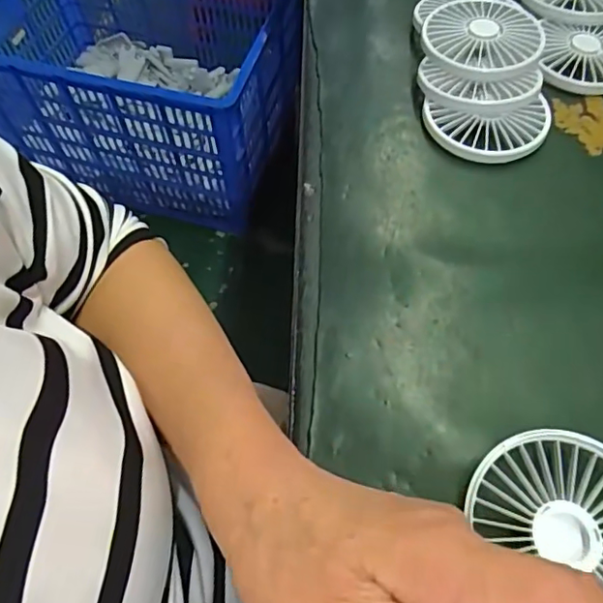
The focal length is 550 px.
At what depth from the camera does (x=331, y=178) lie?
0.375m

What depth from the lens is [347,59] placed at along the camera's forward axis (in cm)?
43.3

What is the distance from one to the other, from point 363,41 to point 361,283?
0.776 feet

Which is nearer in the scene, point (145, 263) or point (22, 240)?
point (22, 240)

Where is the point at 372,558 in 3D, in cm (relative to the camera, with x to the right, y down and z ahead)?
(2.0, 7.3, 17.2)

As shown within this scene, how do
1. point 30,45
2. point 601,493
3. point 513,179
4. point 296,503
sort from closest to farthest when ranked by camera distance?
1. point 296,503
2. point 601,493
3. point 513,179
4. point 30,45

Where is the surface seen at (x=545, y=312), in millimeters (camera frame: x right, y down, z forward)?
(142, 4, 325)

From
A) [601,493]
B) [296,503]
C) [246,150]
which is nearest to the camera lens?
[296,503]

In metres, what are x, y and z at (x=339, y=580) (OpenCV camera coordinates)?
(0.011, 0.078, 0.172)

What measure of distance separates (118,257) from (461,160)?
240 millimetres

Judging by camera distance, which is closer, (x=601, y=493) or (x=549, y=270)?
(x=601, y=493)

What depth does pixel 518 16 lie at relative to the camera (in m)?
0.391

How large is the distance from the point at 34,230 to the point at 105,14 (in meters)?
1.243

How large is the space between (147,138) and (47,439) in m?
0.892

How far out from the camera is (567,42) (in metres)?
0.422

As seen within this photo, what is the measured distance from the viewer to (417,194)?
36.7 cm

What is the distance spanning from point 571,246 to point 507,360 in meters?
0.090

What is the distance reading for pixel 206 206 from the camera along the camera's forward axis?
116.7 centimetres

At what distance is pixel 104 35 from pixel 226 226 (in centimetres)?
58.8

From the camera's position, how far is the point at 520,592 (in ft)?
0.549

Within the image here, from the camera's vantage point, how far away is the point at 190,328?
11.02 inches

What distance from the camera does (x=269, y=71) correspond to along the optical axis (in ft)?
3.293
